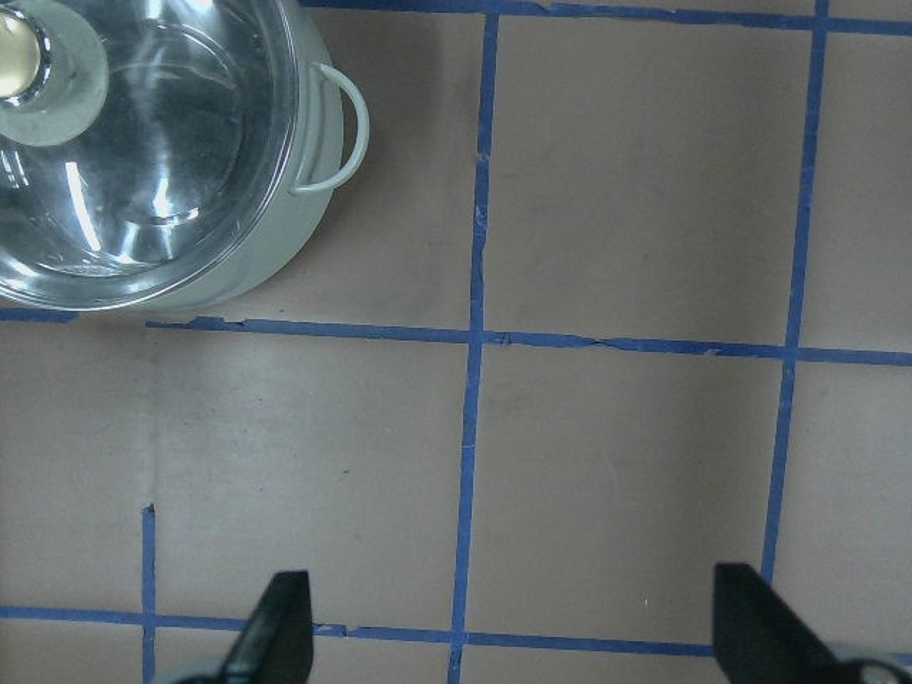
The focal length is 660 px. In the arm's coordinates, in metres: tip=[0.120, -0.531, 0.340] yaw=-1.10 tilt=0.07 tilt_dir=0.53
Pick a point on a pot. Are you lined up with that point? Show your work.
Pot: pixel (173, 167)
Going straight down, the gripper lands at: (481, 405)
Error right in the picture ≈ -0.186 m
Error up in the picture ≈ 0.161 m
Picture right, in the arm's axes = (cos(yaw), sin(yaw)) = (cos(-1.10), sin(-1.10)) = (0.454, -0.891)
Picture up, in the arm's axes = (-sin(yaw), cos(yaw)) = (0.891, 0.454)
Move = error right · picture right + error up · picture up = -0.186 · (0.454, -0.891) + 0.161 · (0.891, 0.454) = (0.059, 0.239) m
Target = tip + move = (0.120, -0.531) + (0.059, 0.239) = (0.179, -0.292) m
Distance to move = √(0.059² + 0.239²) = 0.246 m
Lined up (within 0.02 m)? 0.246 ≥ 0.02, so no
